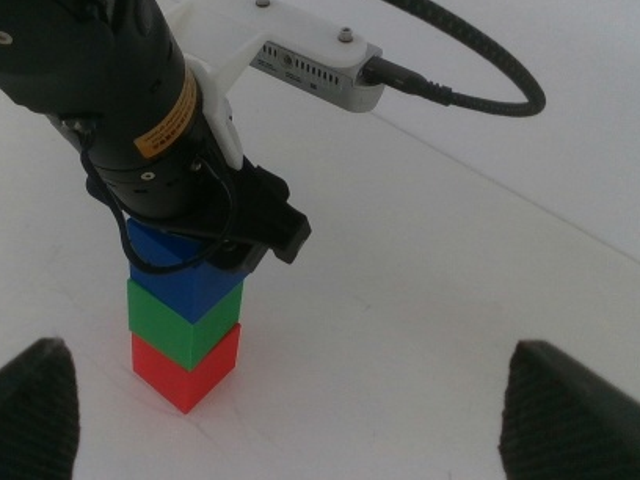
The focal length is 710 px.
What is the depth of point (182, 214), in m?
0.323
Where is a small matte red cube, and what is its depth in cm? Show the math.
Pixel: (182, 386)
Endpoints: (140, 376), (234, 366)
Apparent size = √((234 - 140)² + (376 - 366)²) = 95 px
Physical size ≈ 6.4 cm
Distance from the camera = focal length × physical size / apparent size = 710 × 6.4 / 95 = 47.8 cm
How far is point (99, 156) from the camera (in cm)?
26.8
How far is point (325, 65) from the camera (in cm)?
29.9
